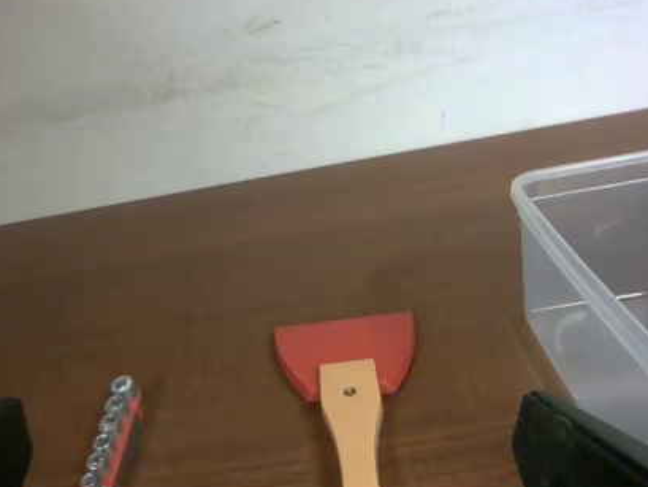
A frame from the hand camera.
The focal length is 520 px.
[request] So how far away from us is point (84, 149) in this picture, in centimeters? Answer in a sentence.
[reply] From where the picture was taken, point (84, 149) is about 60.1 centimetres away.
[request] Which is the closer of the two, point (15, 441) or point (542, 184)? Answer in a sentence.
[reply] Of point (15, 441) and point (542, 184), the one in front from the camera's view is point (15, 441).
[request] Does the camera see point (376, 330) at a greater distance than point (99, 246)? Reply YES or NO.
[reply] NO.
